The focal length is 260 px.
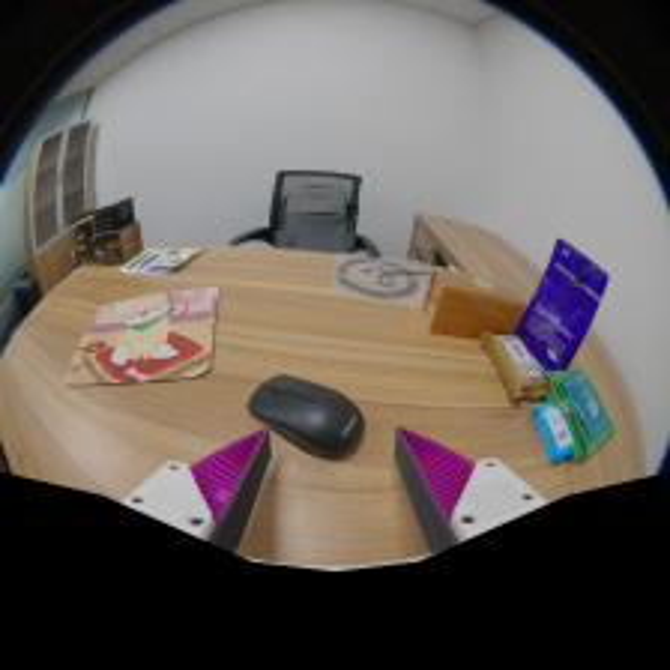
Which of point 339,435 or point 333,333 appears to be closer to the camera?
point 339,435

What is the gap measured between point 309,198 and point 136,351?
3.267 ft

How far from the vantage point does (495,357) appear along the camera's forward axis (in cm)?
31.6

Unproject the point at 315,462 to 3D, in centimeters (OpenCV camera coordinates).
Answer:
(-1.7, 11.0, 20.5)

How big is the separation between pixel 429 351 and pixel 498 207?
129.1 centimetres

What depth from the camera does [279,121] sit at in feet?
3.816

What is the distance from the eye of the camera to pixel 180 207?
1517 millimetres

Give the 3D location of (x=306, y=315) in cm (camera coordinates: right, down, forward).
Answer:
(-4.1, -2.6, 37.1)

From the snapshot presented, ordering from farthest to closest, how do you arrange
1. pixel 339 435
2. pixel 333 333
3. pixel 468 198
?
pixel 468 198
pixel 333 333
pixel 339 435

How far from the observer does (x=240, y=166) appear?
135.1 cm

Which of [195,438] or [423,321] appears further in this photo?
[423,321]

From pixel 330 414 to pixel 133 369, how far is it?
250mm

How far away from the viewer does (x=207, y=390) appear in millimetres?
249

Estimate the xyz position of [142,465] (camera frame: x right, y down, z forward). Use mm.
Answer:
(-179, 121, 165)

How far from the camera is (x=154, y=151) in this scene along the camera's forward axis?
3.927ft

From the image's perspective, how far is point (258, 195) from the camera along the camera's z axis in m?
1.477

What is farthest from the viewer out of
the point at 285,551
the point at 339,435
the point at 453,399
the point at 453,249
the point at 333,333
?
the point at 453,249

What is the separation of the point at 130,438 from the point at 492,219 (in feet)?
5.436

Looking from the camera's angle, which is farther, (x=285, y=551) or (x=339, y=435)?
(x=339, y=435)

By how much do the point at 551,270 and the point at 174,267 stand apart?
70.6 cm

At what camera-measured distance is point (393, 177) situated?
53.02 inches

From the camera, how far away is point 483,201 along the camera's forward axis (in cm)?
126.3

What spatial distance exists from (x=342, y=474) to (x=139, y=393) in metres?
0.235
